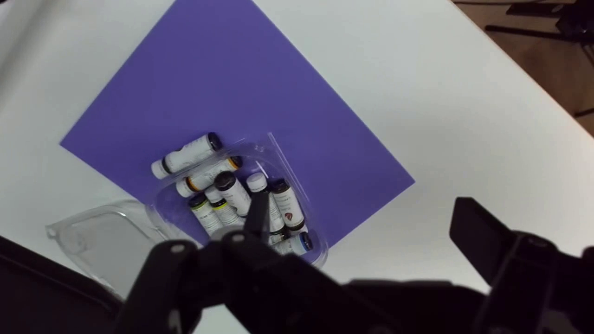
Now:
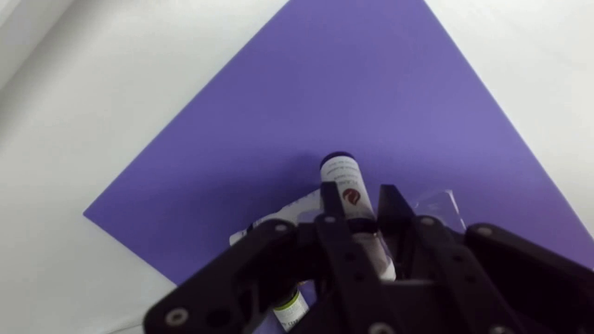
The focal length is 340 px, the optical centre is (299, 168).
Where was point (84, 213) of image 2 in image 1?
[59, 143]
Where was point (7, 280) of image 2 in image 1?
[21, 183]
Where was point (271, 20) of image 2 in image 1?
[161, 21]
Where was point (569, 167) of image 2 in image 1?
[380, 118]
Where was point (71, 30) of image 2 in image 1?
[36, 29]
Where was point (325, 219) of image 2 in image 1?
on the gripper
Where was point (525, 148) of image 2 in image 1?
[346, 105]
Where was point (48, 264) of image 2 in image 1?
[45, 174]
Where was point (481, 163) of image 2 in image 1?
[316, 115]
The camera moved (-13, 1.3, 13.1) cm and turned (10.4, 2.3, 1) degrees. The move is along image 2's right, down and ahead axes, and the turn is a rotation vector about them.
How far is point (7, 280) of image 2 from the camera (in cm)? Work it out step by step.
In image 1: (21, 183)
Lens distortion: small
Corrected for the turn = (21, 183) rotated by (-10.4, -2.3, -1) degrees = (-10, 253)
Parallax in y = 253 - 280 = -27 px
Pixels from centre = 253 - 168 = 85 px
Depth = (focal length · move down - pixels from centre · move ahead) / parallax = (340 · 1.3 - 85 · 13.1) / (-27) = (442 - 1113.5) / (-27) = -671.5 / (-27) = 24.9 cm
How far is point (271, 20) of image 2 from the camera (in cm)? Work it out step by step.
In image 1: (161, 21)
Lens distortion: small
Corrected for the turn = (161, 21) rotated by (-10.4, -2.3, -1) degrees = (151, 90)
Parallax in x = 151 - 271 = -120 px
Pixels from centre = 151 - 299 = -148 px
Depth = (focal length · move right - pixels from centre · move ahead) / parallax = (340 · (-13) - (-148) · 13.1) / (-120) = (-4420 - (-1938.8)) / (-120) = -2481.2 / (-120) = 20.7 cm
